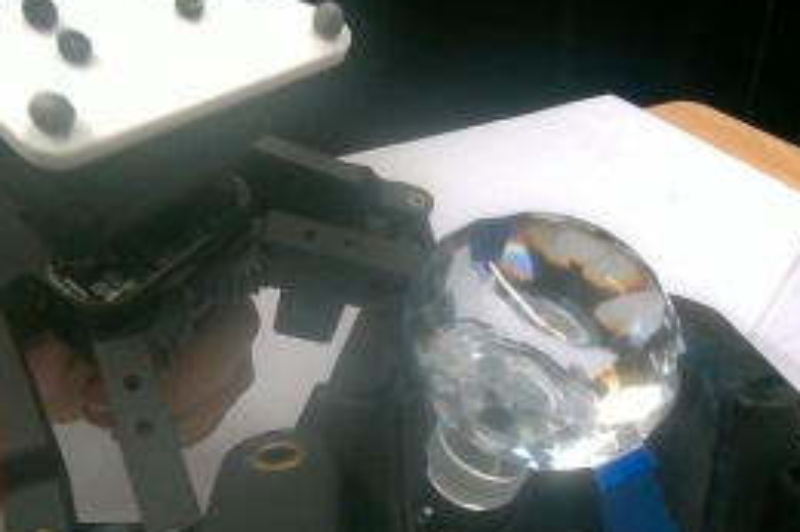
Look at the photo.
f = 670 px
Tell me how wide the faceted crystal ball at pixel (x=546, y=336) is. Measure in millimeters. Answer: It measures about 33 millimeters.
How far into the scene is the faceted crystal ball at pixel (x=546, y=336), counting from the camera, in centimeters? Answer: Depth: 7.9 centimeters.
